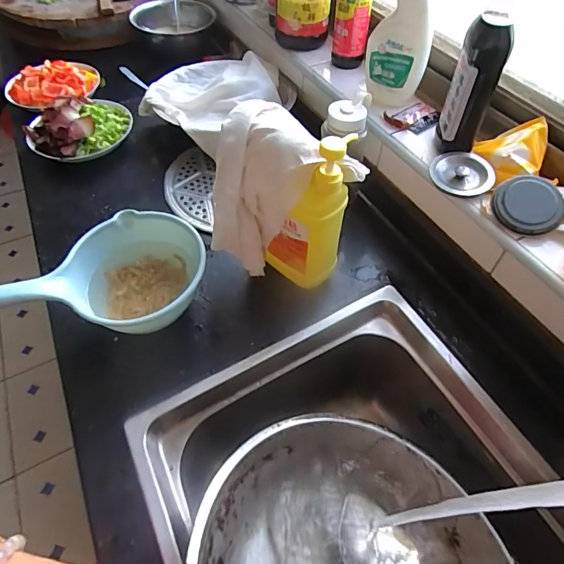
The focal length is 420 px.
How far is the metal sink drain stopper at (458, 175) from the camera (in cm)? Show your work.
Edges: (429, 175), (495, 175)
True size ≈ 9.4 cm
Size in the image = 495 − 429 = 66 px
Depth = focal length × true size ÷ size in the image = 420 × 9.4 ÷ 66 = 59.8 cm
